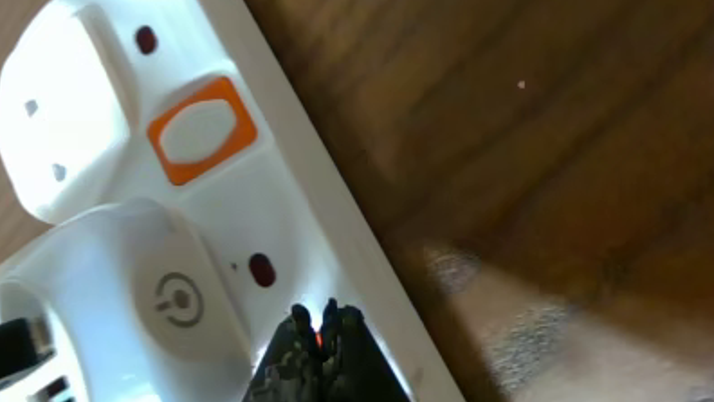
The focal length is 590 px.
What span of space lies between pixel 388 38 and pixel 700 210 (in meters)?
0.063

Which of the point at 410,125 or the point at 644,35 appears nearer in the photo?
the point at 644,35

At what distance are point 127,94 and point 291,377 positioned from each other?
73mm

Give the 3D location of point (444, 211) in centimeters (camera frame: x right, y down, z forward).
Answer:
(1.7, 0.2, 12.0)

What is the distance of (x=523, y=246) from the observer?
0.114 meters

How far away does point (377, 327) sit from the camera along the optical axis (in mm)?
111

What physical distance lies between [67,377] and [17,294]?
17 mm

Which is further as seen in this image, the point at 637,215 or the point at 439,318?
the point at 439,318

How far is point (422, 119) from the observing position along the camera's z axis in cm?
11.9

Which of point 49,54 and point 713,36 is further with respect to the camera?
point 49,54

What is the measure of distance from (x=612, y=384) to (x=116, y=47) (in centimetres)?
11.7

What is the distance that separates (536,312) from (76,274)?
0.082 meters

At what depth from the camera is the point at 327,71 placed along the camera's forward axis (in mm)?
127

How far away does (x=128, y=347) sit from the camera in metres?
0.088

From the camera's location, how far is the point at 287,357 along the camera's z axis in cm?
8.4

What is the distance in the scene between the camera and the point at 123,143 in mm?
121

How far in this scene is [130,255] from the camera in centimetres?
9.3

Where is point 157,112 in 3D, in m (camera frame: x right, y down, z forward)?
(-0.042, -0.018, 0.119)

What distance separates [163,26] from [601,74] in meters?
0.085

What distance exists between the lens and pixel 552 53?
4.16 inches

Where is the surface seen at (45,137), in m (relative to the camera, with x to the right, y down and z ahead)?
(-0.074, -0.015, 0.131)
